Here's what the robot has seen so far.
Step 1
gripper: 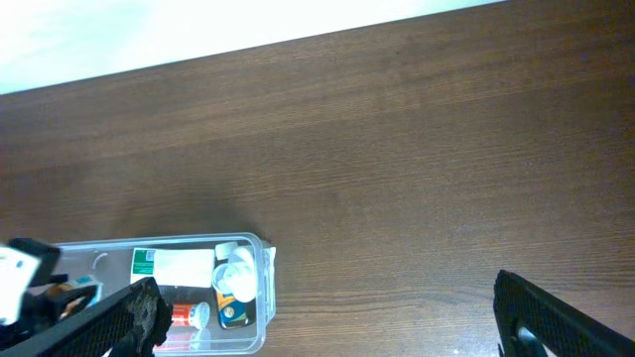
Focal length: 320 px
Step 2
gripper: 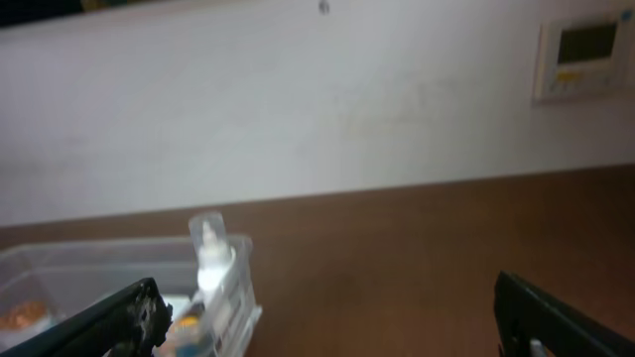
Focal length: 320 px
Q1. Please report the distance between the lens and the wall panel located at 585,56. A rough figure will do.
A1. 521 mm

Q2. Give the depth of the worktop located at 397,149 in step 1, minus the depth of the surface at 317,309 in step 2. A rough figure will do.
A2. 101 mm

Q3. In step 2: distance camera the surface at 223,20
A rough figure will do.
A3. 552 mm

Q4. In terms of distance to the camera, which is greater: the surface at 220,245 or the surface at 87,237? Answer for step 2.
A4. The surface at 87,237

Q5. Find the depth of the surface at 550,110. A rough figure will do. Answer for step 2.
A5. 570 mm

